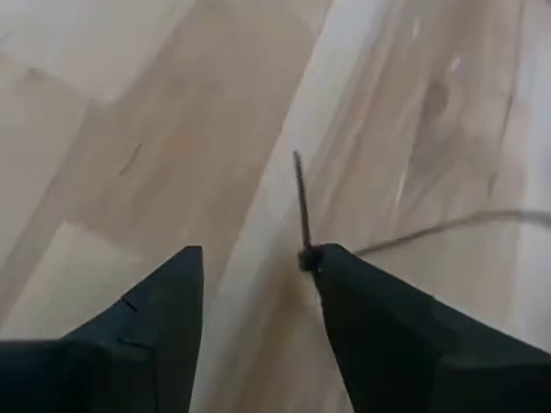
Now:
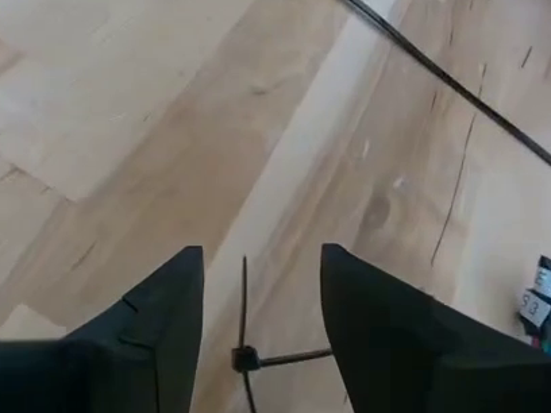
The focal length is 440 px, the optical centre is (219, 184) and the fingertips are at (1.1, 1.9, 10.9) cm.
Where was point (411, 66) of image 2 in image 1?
out of view
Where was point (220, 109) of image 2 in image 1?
out of view
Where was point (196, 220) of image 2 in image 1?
[245, 118]
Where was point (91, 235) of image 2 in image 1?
[132, 140]
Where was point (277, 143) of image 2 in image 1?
[322, 27]
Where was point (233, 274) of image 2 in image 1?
[292, 175]
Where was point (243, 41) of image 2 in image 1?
out of view
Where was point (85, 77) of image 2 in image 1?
out of view
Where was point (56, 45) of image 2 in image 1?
out of view
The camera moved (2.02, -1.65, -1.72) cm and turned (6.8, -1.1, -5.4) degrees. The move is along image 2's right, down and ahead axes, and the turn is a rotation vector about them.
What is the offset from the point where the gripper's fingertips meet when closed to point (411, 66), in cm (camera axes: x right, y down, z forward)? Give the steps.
Same point in image 1: out of view, so can't triangulate
Estimated depth ≈ 21.8 cm
Right of the camera = (x - centre x) · depth / focal length = (411 - 219) · 21.8 / 440 = 9.5 cm
Down from the camera = (y - centre y) · depth / focal length = (66 - 184) · 21.8 / 440 = -5.8 cm
From the fingertips = (right, down, depth) - fingertips = (9.5, -5.8, 21.8) - (1.1, 1.9, 10.9) = (8.4, -7.7, 10.9) cm
Would the fingertips close on that exact spot? no
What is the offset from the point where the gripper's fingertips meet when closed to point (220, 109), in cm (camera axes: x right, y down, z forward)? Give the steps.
Same point in image 1: out of view, so can't triangulate
Estimated depth ≈ 17.8 cm
Right of the camera = (x - centre x) · depth / focal length = (220 - 219) · 17.8 / 440 = 0.0 cm
Down from the camera = (y - centre y) · depth / focal length = (109 - 184) · 17.8 / 440 = -3.0 cm
From the fingertips = (right, down, depth) - fingertips = (0.0, -3.0, 17.8) - (1.1, 1.9, 10.9) = (-1.1, -4.9, 6.9) cm
Would the fingertips close on that exact spot? no
